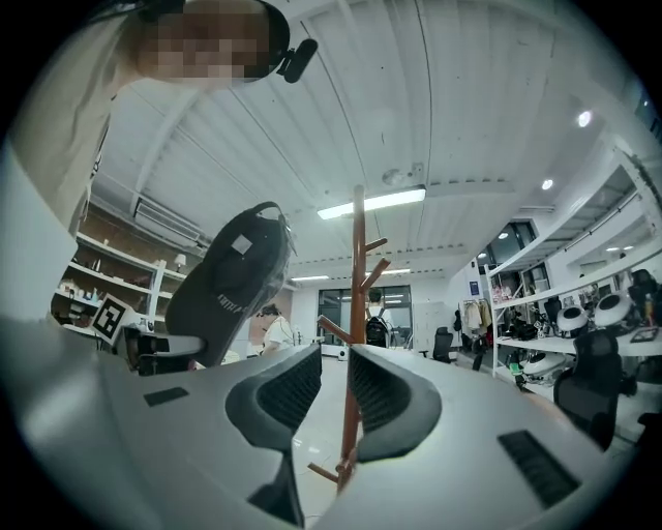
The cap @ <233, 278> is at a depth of 0.24 metres.
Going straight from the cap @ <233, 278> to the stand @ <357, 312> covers 0.24 metres.
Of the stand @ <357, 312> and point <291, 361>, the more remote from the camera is the stand @ <357, 312>.
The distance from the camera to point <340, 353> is 4.74 metres.
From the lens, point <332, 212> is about 1.71 metres away.
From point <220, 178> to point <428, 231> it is 3.36 metres.
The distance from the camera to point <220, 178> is 1.57 metres.
